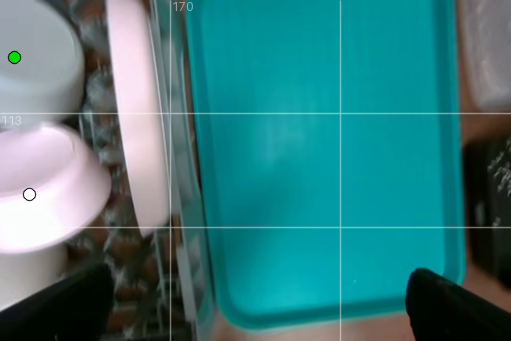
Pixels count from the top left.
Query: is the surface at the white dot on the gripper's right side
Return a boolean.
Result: False
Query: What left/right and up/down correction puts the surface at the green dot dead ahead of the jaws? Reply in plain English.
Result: Move the gripper 191 millimeters left and 48 millimeters up.
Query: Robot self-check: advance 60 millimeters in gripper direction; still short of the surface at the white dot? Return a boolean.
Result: True
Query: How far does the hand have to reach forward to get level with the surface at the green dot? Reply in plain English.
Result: About 179 millimeters, forward only.
